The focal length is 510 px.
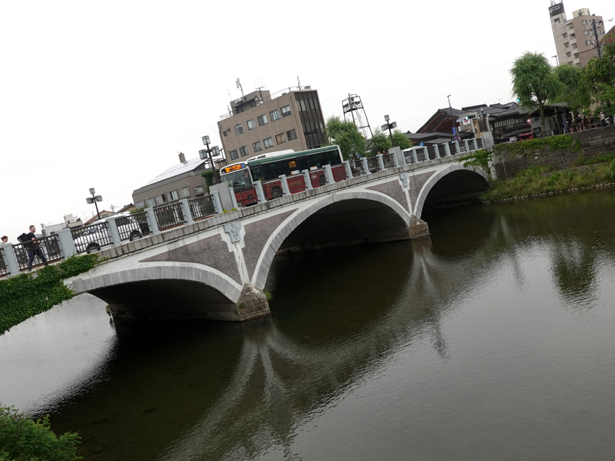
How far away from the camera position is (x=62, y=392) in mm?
15643

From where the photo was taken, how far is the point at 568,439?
844 centimetres

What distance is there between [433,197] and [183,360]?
32604 mm

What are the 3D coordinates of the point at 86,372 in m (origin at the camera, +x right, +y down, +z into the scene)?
(-7.74, 4.95, 17.43)

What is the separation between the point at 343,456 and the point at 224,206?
12.3 meters

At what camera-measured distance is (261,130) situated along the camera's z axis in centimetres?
6337

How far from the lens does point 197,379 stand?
1481cm

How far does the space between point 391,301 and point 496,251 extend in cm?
716

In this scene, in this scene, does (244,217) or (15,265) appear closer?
(15,265)

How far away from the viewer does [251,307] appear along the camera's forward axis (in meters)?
19.7

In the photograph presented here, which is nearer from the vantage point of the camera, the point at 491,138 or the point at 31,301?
the point at 31,301

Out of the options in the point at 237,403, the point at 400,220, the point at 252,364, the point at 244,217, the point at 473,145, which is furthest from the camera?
the point at 473,145

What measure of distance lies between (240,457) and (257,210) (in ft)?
39.1

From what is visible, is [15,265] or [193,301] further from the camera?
[193,301]

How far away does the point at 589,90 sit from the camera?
37235mm

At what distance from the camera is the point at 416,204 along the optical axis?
103ft

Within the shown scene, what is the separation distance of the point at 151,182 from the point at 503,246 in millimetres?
60585

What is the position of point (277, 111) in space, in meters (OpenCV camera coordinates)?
(-3.67, -14.03, 61.31)

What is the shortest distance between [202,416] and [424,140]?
1929 inches

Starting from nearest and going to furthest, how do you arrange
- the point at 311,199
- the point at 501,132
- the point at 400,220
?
the point at 311,199, the point at 400,220, the point at 501,132

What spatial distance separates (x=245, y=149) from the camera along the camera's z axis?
216 feet

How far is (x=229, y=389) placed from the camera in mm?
13777

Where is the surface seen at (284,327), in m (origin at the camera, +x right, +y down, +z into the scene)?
(-0.85, 3.50, 18.38)
